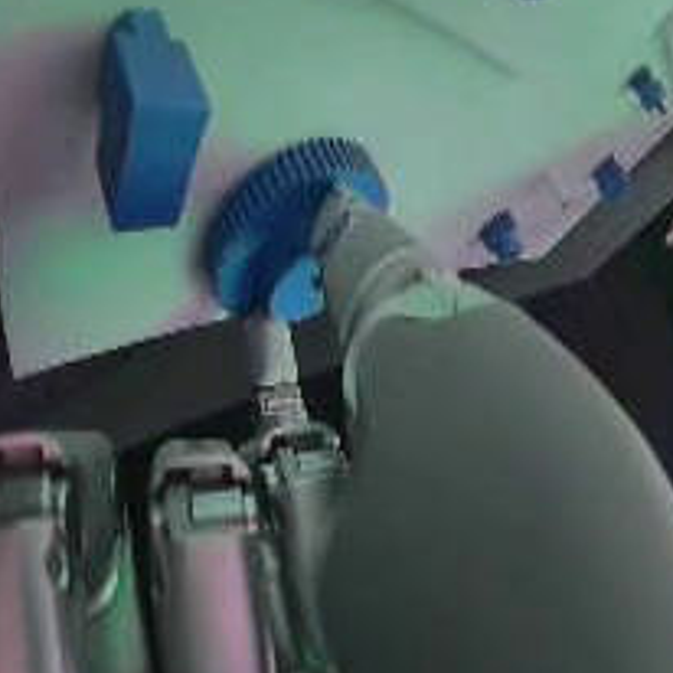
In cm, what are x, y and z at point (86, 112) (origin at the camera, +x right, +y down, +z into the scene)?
(-5.0, -3.6, 7.8)

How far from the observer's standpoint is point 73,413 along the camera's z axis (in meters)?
0.166

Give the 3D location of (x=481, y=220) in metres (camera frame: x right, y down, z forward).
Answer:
(0.079, -0.053, 0.233)

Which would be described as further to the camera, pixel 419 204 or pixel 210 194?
pixel 419 204

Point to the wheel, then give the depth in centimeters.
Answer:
[298, 220], 12.5 centimeters

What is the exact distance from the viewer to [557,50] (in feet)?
0.423

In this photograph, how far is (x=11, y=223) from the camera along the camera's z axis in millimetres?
84

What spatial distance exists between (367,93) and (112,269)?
8.0cm

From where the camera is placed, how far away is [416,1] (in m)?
0.083

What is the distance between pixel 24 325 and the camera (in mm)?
109

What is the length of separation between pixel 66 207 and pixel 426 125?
0.108m

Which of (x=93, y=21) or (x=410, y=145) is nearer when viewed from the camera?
(x=93, y=21)

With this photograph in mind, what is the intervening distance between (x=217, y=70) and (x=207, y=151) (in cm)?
2.0

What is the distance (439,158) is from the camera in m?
0.160

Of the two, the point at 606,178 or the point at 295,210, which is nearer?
the point at 295,210

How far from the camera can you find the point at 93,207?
97 millimetres

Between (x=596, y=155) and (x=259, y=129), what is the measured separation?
229 mm

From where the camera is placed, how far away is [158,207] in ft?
0.233
